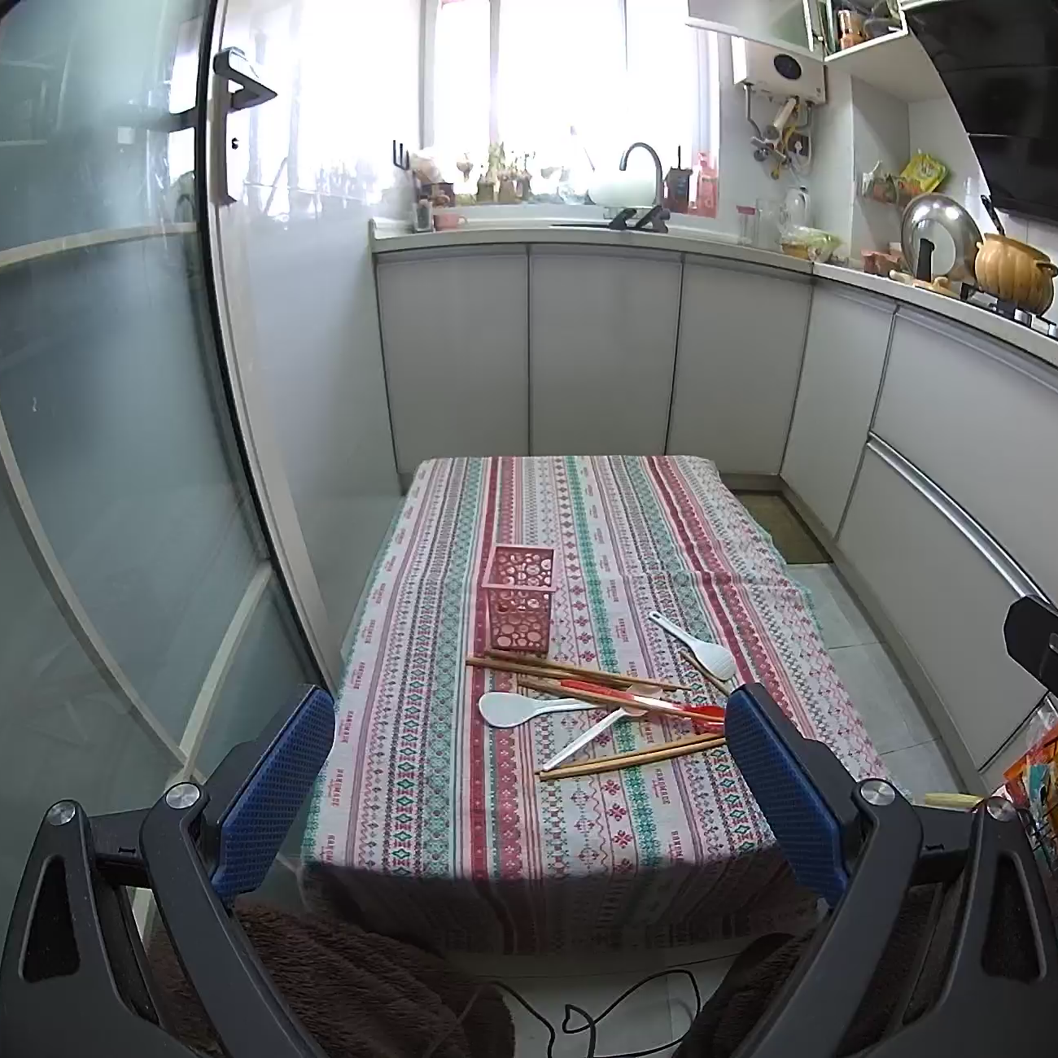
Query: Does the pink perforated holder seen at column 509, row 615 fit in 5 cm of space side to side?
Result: no
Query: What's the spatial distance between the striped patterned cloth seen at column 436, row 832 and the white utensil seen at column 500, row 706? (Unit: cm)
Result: 15.6
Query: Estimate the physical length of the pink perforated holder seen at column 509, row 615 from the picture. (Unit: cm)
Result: 12.2
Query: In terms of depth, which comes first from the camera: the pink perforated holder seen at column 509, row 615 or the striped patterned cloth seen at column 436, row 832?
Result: striped patterned cloth
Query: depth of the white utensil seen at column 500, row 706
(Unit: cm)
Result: 51.1
